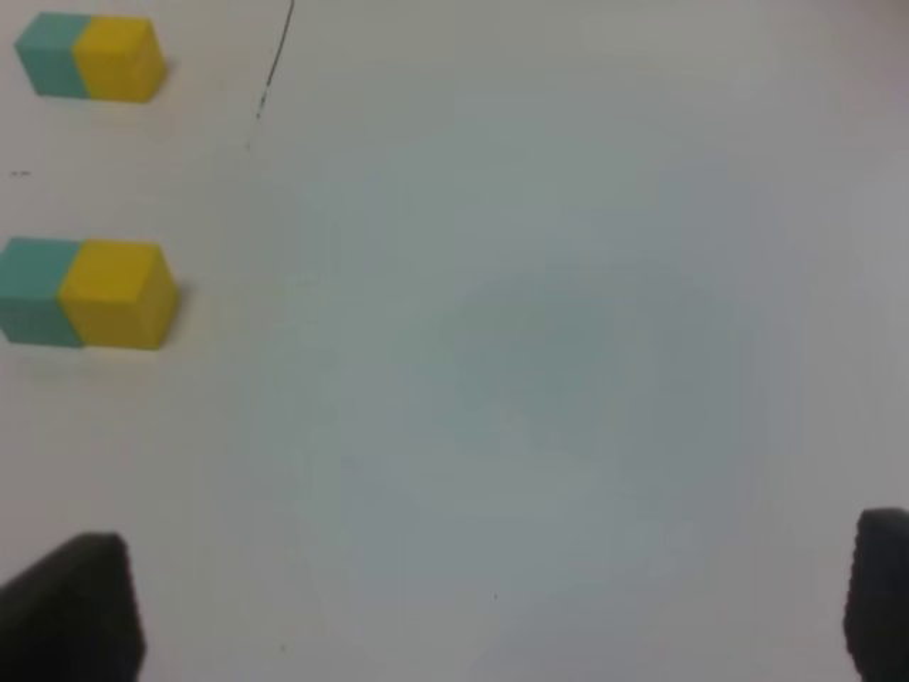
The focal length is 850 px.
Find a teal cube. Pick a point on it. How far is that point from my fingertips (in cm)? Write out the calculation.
Where the fingertips would meet: pixel (484, 566), depth ≈ 12.0 cm
Teal cube: pixel (33, 263), depth ≈ 43.9 cm
Ahead = object depth − fingertip depth = 43.9 − 12.0 = 31.9 cm
Right of the fingertips ≈ -21.7 cm
Down from the fingertips ≈ -7.3 cm
Straight-line distance = √(ahead² + right² + down²) = √(31.9² + (-21.7)² + (-7.3)²) = 39.3 cm
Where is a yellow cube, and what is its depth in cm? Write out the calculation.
Position in the image: (118, 294)
Opposite edges: (60, 289), (178, 298)
Size in pixels = √((178 − 60)² + (298 − 289)²) = 118 px
Physical size ≈ 6.1 cm
Depth = focal length × physical size ÷ size in pixels = 850 × 6.1 ÷ 118 = 43.9 cm
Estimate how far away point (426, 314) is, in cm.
46.6
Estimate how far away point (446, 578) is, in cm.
36.9
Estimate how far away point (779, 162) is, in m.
0.534
